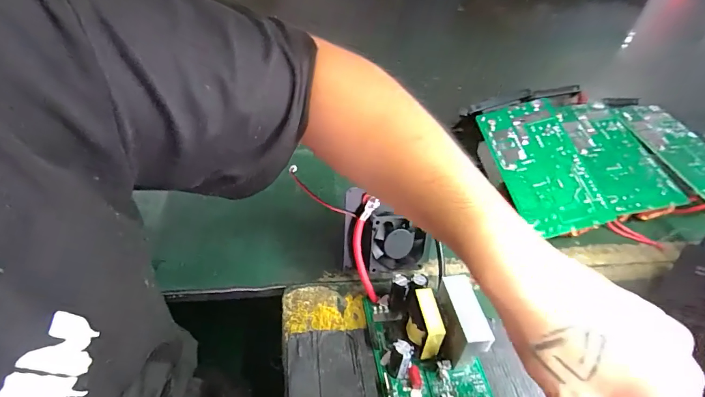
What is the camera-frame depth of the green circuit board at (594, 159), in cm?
49.5
